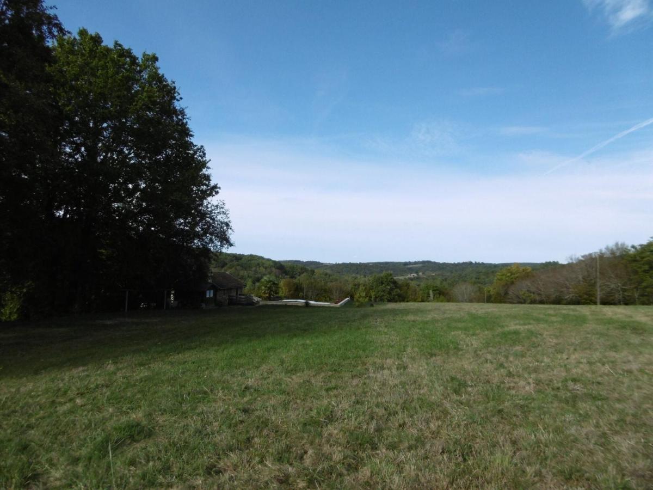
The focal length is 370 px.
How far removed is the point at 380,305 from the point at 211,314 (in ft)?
44.8

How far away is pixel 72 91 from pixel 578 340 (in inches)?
829

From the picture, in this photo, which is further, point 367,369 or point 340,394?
point 367,369

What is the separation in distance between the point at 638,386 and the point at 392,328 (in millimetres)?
7498

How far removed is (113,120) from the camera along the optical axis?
17078 mm

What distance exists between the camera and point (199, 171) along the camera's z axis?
19781 millimetres

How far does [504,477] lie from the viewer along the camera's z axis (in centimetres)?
302

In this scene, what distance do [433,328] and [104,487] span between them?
1098 cm

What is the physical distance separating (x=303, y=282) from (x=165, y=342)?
6186 cm

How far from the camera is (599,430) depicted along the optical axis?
3914 mm

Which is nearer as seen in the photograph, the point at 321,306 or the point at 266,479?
the point at 266,479

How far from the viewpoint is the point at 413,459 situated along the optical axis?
3.30m

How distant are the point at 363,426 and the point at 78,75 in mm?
19647

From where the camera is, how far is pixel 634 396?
16.4ft

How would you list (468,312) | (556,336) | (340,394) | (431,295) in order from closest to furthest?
1. (340,394)
2. (556,336)
3. (468,312)
4. (431,295)

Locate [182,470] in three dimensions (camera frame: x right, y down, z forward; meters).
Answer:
(-1.23, 1.92, 3.17)

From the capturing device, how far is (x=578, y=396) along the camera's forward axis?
505 cm

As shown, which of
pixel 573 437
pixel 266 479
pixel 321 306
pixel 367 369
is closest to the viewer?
pixel 266 479

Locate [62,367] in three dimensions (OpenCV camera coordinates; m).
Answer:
(-5.12, 2.38, 7.19)

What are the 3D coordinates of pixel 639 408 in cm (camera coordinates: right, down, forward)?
(384, 200, 456)

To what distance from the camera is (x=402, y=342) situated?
378 inches

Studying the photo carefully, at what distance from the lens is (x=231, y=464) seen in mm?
3256
